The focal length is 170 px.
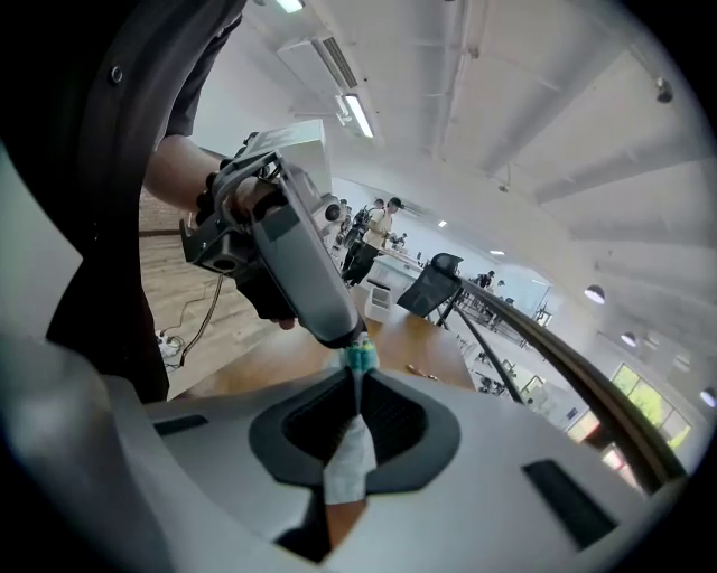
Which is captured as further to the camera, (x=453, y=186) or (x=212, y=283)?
(x=453, y=186)

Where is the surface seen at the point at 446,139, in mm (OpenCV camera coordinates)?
(1654, -2688, 2383)

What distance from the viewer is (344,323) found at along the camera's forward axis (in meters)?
0.098

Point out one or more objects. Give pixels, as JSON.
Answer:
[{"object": "pale pouch", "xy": [350, 459]}]

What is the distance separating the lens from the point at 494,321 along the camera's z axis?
3.843 meters

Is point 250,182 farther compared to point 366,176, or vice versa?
point 366,176

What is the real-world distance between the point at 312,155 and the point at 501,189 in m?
3.731

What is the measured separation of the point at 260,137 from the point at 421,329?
81.1cm

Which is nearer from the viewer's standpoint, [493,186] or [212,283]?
[212,283]

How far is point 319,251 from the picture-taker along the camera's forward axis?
10.0 centimetres

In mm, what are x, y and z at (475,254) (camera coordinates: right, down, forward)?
(3204, -751, 4041)

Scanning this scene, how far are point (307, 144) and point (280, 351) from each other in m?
0.362

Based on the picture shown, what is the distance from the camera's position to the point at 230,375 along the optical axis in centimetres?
22.3

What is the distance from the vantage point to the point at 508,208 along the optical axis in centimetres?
297.9

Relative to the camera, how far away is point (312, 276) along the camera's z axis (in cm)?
9.8

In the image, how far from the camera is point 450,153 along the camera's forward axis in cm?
293.2

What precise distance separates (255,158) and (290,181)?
3.9 centimetres

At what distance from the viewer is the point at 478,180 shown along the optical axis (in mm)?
3060
